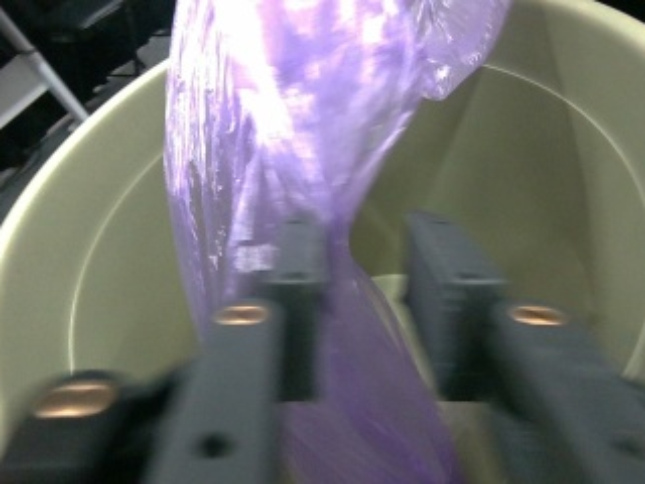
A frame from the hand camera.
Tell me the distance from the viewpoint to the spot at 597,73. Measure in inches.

5.4

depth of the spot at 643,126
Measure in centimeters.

12.1

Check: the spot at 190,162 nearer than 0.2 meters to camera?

Yes

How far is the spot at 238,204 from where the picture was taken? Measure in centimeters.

12.2

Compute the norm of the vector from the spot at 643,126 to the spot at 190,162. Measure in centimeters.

13.2

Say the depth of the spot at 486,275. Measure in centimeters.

7.8

